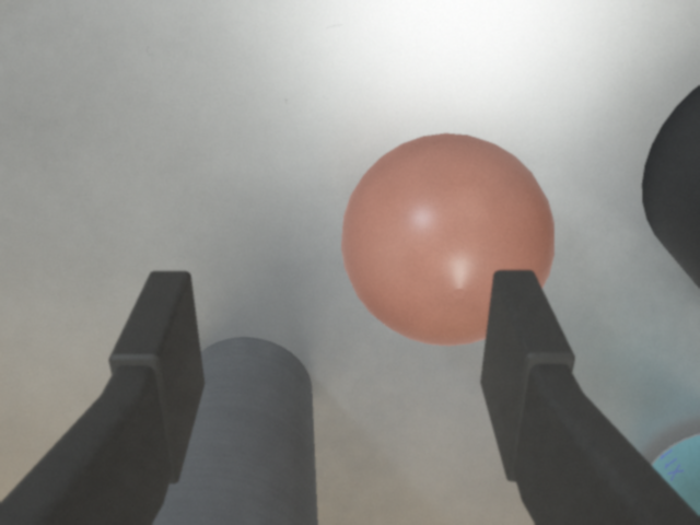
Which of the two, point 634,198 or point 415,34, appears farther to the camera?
point 634,198

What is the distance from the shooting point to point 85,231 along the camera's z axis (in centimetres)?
24.0

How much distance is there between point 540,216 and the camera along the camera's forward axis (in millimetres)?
185

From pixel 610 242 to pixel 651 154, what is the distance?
0.033 m

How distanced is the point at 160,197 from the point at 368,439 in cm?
12.8

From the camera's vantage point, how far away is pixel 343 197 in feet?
0.763

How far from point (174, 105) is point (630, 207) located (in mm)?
153

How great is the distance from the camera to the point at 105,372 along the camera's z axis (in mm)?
269

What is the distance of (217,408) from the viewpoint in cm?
21.8

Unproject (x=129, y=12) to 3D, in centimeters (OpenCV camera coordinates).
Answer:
(-6.5, -7.4, 20.6)

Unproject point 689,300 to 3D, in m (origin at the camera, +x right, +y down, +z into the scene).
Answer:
(0.122, 0.014, 0.249)

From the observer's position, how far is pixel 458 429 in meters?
0.279

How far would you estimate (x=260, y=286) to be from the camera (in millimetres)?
249

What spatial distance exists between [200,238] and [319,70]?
0.236ft

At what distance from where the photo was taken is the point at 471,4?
20.3 centimetres

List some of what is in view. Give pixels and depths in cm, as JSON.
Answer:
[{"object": "cup", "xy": [248, 442], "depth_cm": 20.5}, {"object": "ball", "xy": [443, 234], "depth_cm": 17.4}]

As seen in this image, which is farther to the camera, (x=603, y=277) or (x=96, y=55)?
(x=603, y=277)

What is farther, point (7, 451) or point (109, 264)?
point (7, 451)
